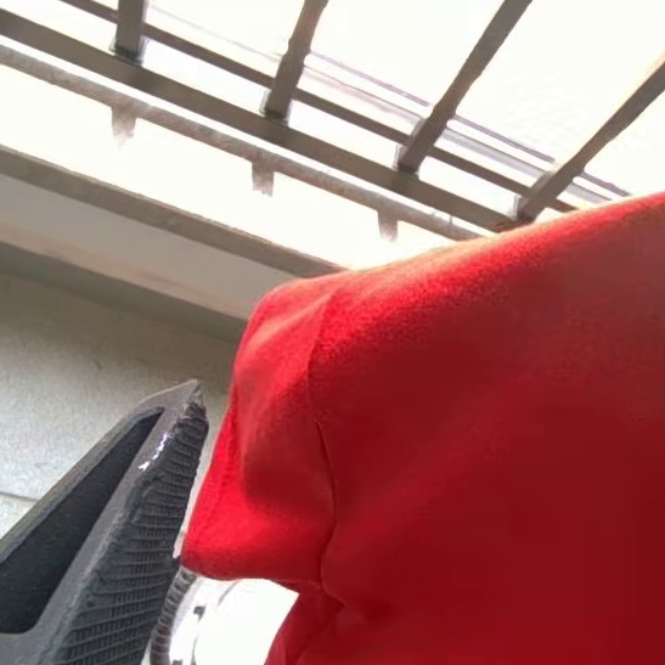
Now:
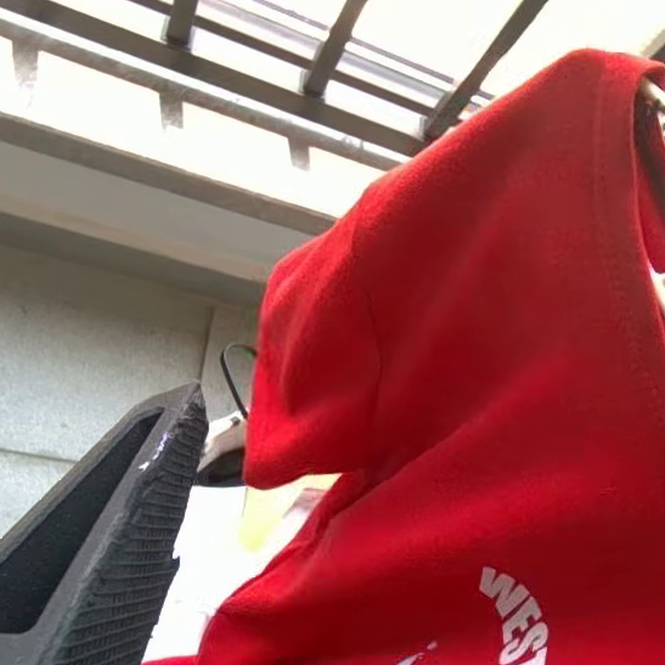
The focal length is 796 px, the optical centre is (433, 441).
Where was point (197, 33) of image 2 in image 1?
[296, 106]
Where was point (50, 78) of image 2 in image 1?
[146, 144]
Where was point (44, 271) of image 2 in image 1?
[122, 328]
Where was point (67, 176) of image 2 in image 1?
[154, 242]
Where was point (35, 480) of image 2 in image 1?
hidden
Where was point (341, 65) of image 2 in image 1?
[440, 141]
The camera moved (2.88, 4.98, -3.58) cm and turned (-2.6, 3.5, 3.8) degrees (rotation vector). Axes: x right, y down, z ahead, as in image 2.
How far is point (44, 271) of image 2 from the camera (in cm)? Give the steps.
In image 1: (122, 328)
Lens distortion: small
With the camera's turn undone = (122, 328) rotated by (2.6, -3.5, -3.8) degrees = (54, 311)
Disparity in y = 311 - 271 = 40 px
Pixels from centre = 311 - 441 = -130 px
Depth = (focal length * move down - pixels from centre * move ahead) / disparity = (796 * 4.98 - (-130) * (-3.58)) / 40 = (3964.08 - 465.4) / 40 = 3498.68 / 40 = 87.5 cm
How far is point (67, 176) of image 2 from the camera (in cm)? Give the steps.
In image 1: (154, 242)
Lens distortion: small
With the camera's turn undone = (154, 242) rotated by (2.6, -3.5, -3.8) degrees = (80, 219)
Disparity in y = 219 - 176 = 43 px
Pixels from centre = 219 - 441 = -222 px
Depth = (focal length * move down - pixels from centre * move ahead) / disparity = (796 * 4.98 - (-222) * (-3.58)) / 43 = (3964.08 - 794.76) / 43 = 3169.32 / 43 = 73.7 cm
